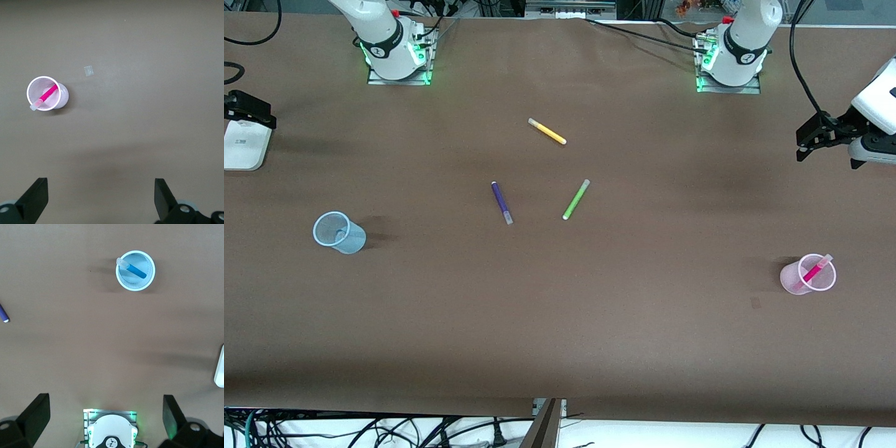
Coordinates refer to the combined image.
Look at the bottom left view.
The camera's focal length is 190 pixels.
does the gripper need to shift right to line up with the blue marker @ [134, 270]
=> Yep
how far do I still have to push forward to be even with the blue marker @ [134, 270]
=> Approximately 12.9 in
